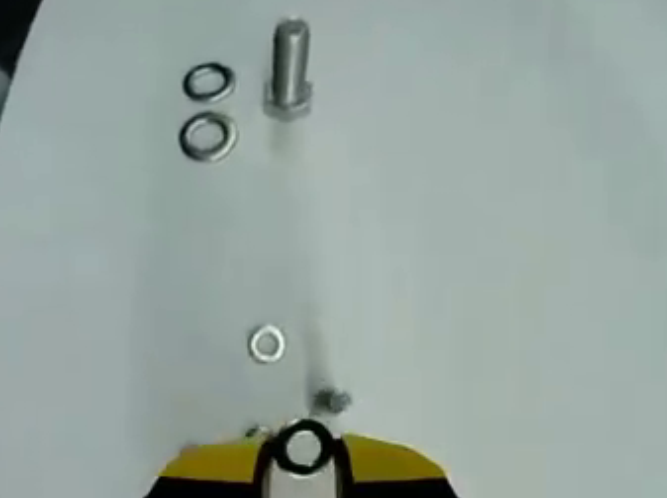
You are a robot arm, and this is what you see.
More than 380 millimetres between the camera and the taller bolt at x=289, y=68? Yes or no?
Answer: No.
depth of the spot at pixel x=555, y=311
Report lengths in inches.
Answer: The camera is 9.5 inches from the spot at pixel x=555, y=311.
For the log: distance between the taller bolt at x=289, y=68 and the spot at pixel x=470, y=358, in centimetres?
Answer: Close to 19.3 centimetres.
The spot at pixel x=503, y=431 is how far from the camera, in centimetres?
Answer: 21.1 centimetres from the camera.
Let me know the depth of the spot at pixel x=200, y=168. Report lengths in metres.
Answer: 0.239 metres.
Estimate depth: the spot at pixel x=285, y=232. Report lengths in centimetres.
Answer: Its depth is about 23.3 centimetres.
